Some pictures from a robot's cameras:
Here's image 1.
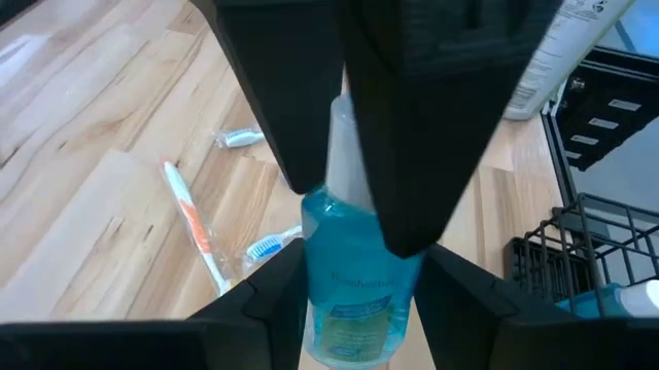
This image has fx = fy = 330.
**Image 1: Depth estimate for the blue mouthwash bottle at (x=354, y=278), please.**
Seen from the camera, the blue mouthwash bottle at (x=354, y=278) lies at a depth of 8.5 cm.

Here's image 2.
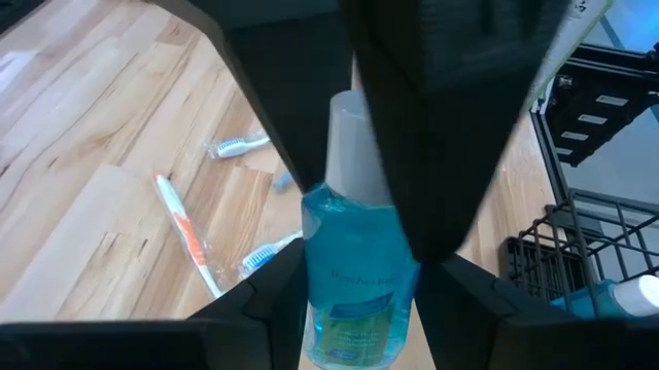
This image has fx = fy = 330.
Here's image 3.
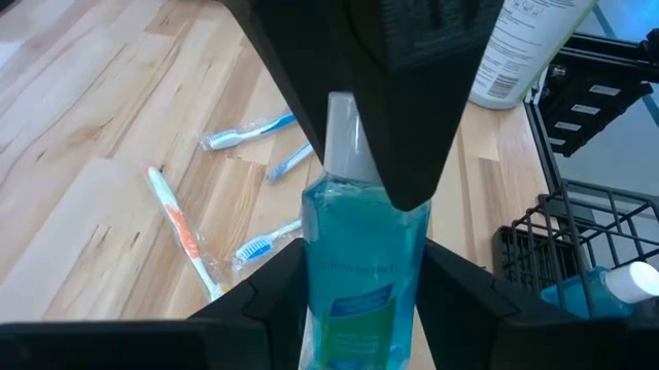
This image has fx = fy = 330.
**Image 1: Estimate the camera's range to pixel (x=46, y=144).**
Pixel (x=46, y=144) appears at a camera distance of 33.6 cm.

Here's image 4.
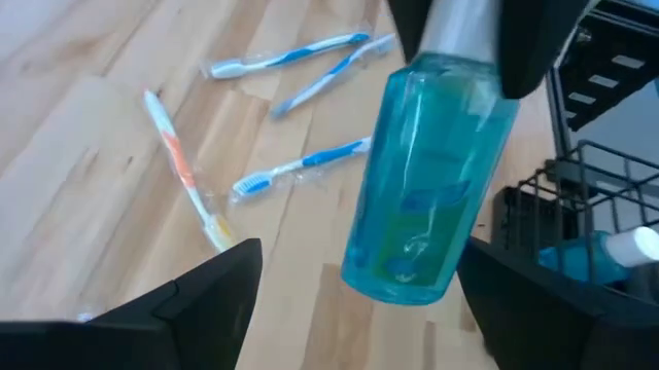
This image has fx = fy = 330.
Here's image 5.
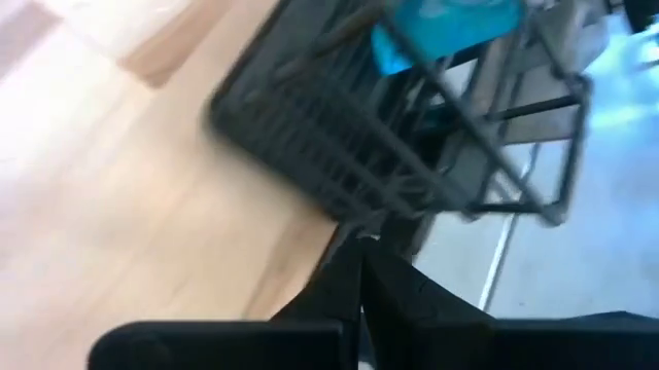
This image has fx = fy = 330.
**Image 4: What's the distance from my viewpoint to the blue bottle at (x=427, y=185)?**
Along the camera's viewing axis, the blue bottle at (x=427, y=185) is 8.5 cm out.

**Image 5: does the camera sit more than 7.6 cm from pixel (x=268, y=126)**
Yes.

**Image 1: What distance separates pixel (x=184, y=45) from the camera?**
The distance between the lens and pixel (x=184, y=45) is 44.9 cm.

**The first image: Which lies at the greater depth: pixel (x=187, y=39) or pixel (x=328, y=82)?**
Looking at pixel (x=187, y=39) and pixel (x=328, y=82), the one further back is pixel (x=187, y=39).

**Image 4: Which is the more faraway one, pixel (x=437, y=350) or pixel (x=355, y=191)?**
Comparing how far pixel (x=437, y=350) and pixel (x=355, y=191) are from the camera, the farther is pixel (x=355, y=191).

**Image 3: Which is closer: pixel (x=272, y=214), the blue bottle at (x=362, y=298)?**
In the comparison between pixel (x=272, y=214) and the blue bottle at (x=362, y=298), the closer to the camera is the blue bottle at (x=362, y=298).

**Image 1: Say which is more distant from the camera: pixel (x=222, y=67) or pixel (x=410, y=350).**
Out of pixel (x=222, y=67) and pixel (x=410, y=350), the one further from the camera is pixel (x=222, y=67).

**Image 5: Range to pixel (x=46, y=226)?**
The range from the camera to pixel (x=46, y=226) is 10.5 cm.

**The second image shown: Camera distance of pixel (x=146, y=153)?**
From where the picture was taken, pixel (x=146, y=153) is about 35.4 cm away.

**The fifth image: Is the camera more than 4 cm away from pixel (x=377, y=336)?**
Yes.

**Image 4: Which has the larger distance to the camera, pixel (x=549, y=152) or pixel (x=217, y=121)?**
Of the pair pixel (x=549, y=152) and pixel (x=217, y=121), the one farther out is pixel (x=549, y=152).

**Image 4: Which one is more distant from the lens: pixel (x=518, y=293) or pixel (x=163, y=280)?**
Measured from the camera, the farther of pixel (x=518, y=293) and pixel (x=163, y=280) is pixel (x=163, y=280).

